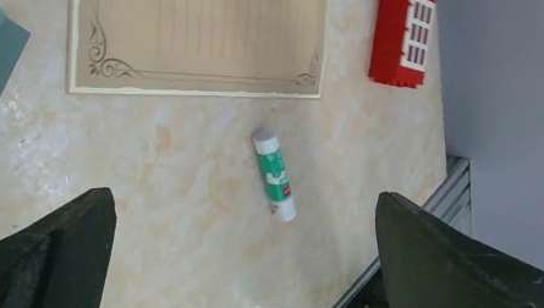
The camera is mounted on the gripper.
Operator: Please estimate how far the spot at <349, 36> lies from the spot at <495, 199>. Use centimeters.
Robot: 43.1
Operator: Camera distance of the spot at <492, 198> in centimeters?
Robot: 81.1
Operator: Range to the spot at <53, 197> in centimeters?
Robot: 31.0
